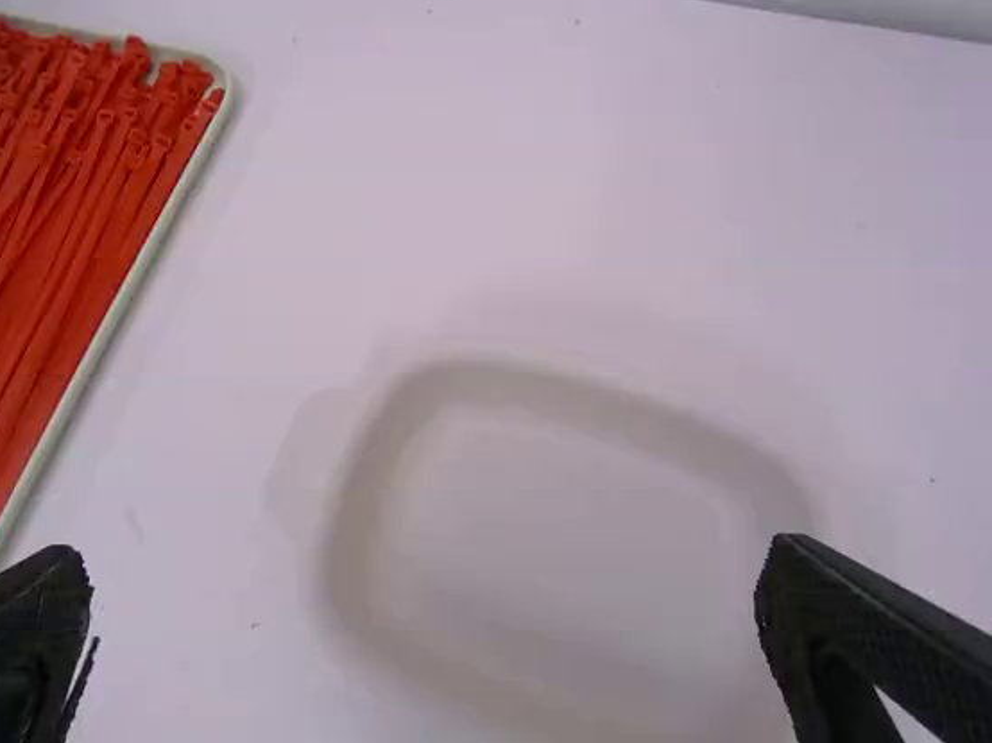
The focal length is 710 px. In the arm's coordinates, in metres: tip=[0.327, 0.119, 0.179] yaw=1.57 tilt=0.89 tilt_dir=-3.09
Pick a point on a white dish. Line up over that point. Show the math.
White dish: pixel (564, 511)
Spot straight below the gripper: (465, 628)
Error right in the image ≈ 0.045 m
Error up in the image ≈ 0.046 m
Image right, in the arm's axes = (cos(yaw), sin(yaw)) = (cos(1.57), sin(1.57)) = (0.001, 1.000)
Image up, in the arm's axes = (-sin(yaw), cos(yaw)) = (-1.000, 0.001)
Move = error right × image right + error up × image up = 0.045 × (0.001, 1.000) + 0.046 × (-1.000, 0.001) = (-0.046, 0.045) m
New position = tip + move = (0.327, 0.119) + (-0.046, 0.045) = (0.281, 0.164) m
Distance to move = √((-0.046)² + 0.045²) = 0.064 m
Lined up already (within 0.02 m)? 0.064 ≥ 0.02, so no
